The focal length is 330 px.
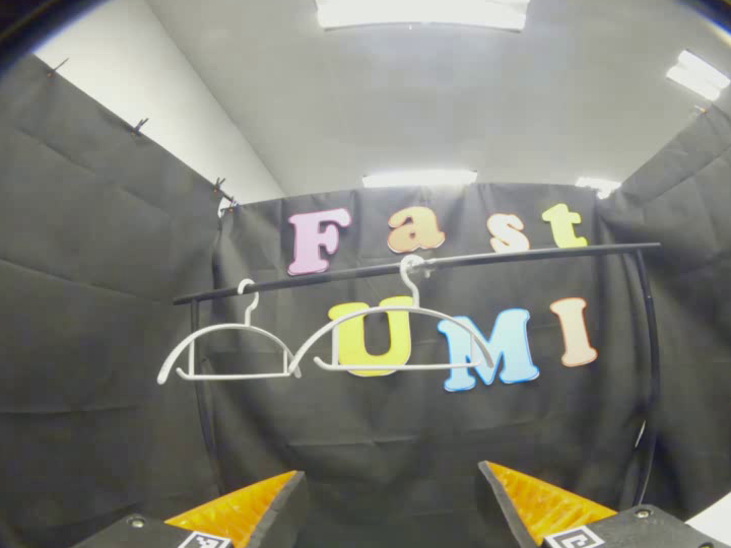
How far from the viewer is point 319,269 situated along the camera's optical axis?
53.98 inches

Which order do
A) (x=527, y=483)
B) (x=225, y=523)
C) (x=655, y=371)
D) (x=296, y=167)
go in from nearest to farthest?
(x=225, y=523) → (x=527, y=483) → (x=655, y=371) → (x=296, y=167)

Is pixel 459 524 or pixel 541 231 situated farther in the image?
pixel 541 231

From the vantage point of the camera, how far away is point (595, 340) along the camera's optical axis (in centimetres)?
100.8

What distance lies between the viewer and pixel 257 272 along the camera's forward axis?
1395 millimetres

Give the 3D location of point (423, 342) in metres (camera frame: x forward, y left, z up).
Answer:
(1.133, -0.210, -0.280)

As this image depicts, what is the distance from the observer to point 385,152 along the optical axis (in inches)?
106.95

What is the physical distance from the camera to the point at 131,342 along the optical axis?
846 mm

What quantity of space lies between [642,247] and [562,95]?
2248 millimetres

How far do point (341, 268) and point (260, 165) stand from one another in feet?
6.276

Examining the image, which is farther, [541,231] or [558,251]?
[541,231]

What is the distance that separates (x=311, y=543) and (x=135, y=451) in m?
0.770

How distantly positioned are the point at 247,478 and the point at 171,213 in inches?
49.64

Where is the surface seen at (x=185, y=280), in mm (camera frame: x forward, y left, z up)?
(1214, 754, -13)

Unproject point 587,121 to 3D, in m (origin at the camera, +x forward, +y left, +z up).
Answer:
(1.954, -1.781, 1.522)

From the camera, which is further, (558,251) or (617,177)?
(617,177)

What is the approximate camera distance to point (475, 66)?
5.766ft

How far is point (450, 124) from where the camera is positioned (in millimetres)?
2361

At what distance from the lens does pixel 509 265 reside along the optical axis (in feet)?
3.959

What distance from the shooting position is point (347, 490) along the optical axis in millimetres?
907

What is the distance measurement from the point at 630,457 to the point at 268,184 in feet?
10.937

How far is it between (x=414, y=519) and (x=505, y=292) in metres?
1.042

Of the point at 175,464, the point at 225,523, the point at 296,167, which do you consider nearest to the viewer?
the point at 225,523
